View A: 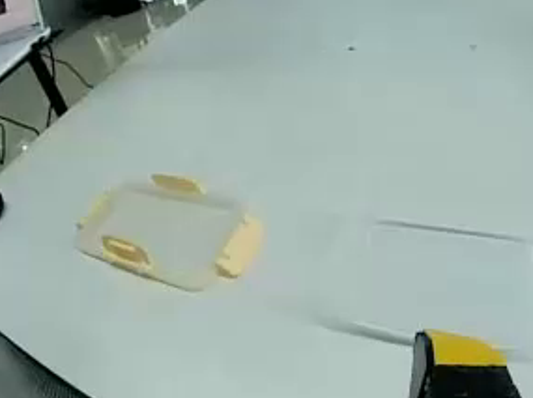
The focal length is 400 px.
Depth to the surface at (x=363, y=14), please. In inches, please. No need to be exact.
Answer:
~28 in
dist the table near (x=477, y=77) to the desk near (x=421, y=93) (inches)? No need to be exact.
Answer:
~4 in
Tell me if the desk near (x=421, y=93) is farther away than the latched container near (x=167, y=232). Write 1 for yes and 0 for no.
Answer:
1
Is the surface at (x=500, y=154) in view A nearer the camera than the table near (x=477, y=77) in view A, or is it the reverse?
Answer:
The surface at (x=500, y=154) in view A
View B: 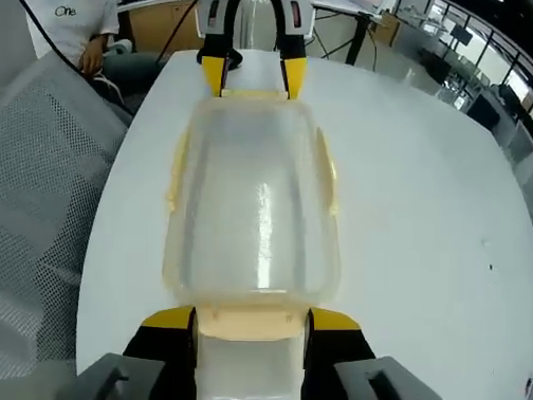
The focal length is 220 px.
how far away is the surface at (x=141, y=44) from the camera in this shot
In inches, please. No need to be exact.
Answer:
~47 in
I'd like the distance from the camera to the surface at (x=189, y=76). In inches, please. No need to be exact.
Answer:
~13 in
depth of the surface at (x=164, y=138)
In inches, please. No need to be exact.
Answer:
~10 in
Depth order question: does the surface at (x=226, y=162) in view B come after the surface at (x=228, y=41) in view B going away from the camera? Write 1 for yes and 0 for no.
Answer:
1
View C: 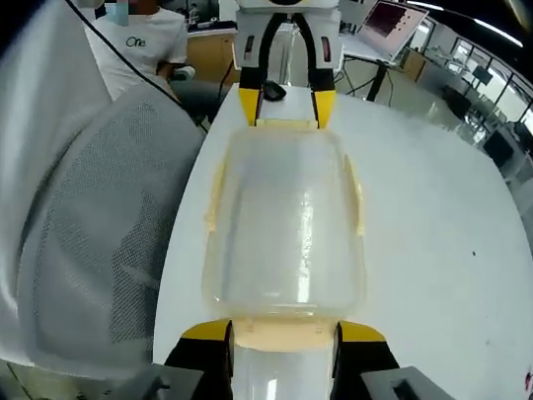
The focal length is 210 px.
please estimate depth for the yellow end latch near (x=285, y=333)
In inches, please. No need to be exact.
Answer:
~4 in
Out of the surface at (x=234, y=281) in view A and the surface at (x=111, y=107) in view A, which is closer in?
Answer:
The surface at (x=234, y=281) in view A
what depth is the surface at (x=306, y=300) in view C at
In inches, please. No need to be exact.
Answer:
~6 in
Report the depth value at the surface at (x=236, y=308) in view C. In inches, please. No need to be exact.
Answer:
~6 in
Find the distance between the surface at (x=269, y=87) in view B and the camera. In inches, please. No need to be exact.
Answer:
~13 in
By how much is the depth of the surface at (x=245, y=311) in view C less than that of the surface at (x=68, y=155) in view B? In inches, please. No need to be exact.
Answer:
1 in
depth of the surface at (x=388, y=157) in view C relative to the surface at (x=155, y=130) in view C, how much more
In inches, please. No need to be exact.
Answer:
~3 in
